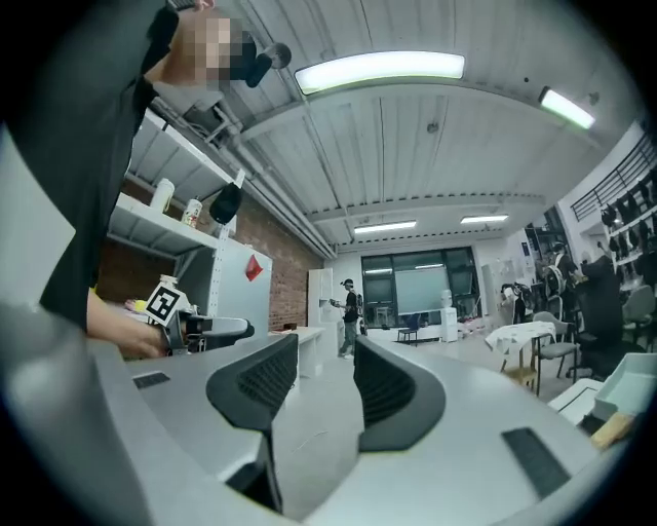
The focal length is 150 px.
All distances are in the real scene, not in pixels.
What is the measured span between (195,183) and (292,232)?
2351 millimetres

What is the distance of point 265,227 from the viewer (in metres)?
2.345

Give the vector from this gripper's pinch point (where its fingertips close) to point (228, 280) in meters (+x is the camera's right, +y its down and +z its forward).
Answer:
(-0.603, 0.055, 0.739)

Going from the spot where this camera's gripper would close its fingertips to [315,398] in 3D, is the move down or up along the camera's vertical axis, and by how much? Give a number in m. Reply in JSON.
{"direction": "down", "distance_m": 1.531}

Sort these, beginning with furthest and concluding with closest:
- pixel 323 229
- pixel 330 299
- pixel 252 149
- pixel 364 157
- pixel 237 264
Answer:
pixel 323 229 > pixel 330 299 > pixel 364 157 > pixel 252 149 > pixel 237 264

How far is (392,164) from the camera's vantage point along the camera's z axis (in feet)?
6.244

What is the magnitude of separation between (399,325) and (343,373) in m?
2.544

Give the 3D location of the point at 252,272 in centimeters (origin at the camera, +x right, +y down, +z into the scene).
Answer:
(-54.7, 6.8, 103.8)

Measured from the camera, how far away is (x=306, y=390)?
1646 mm

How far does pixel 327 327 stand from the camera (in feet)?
9.673

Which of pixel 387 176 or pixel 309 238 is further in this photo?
pixel 309 238

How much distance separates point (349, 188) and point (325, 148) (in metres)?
0.854

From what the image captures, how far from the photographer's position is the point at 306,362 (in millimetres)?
2050

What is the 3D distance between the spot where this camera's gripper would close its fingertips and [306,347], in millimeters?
2327

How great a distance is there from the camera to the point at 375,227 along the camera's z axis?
9.554 ft

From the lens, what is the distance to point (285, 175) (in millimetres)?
2119

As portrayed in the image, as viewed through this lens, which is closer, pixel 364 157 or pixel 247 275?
pixel 247 275

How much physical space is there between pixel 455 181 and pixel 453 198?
0.441 m

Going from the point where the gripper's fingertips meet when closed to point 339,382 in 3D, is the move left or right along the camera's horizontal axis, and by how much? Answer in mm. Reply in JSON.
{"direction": "right", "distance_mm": 155}

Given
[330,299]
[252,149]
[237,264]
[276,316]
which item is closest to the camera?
[237,264]

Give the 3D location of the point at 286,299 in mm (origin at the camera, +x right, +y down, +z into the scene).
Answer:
(-762, 660, 2730)

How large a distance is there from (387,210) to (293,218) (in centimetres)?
171.7

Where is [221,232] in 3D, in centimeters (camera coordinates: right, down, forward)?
(-60.5, -17.1, 76.3)

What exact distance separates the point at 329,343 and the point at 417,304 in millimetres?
2792

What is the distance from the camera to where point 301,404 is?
1.349 metres

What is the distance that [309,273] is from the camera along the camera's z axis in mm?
3444

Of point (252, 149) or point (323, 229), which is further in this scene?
point (323, 229)
